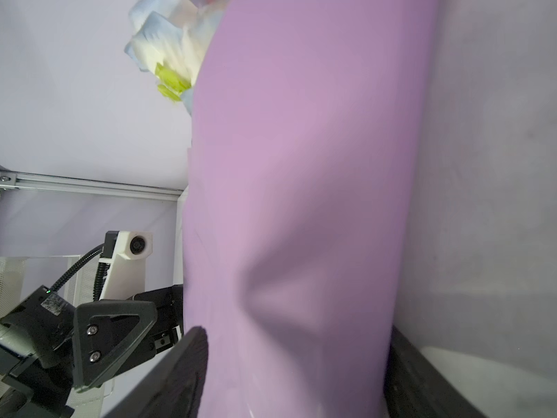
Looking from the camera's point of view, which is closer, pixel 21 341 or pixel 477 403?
pixel 477 403

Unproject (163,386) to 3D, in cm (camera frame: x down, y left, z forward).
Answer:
(4.6, 3.2, 6.9)

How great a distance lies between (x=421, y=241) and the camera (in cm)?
8.3

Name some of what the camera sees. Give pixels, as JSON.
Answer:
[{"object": "paper", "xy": [303, 145]}]

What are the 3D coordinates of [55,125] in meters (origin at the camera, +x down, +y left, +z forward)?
(-0.117, 0.331, 0.362)

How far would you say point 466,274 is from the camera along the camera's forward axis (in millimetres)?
71

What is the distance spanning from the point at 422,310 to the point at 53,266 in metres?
0.780

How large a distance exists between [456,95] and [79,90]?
0.367m

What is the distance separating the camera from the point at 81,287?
19.41 inches

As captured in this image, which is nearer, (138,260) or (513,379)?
(513,379)

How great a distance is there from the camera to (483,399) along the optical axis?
0.066 m

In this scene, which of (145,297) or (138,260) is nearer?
(145,297)

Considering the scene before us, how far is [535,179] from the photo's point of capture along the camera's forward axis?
57mm

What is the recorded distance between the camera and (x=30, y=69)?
249 mm

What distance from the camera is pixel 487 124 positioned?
65 mm

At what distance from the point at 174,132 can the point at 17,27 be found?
17.9 cm

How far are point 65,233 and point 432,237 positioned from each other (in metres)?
0.796

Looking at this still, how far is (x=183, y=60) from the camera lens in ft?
0.473
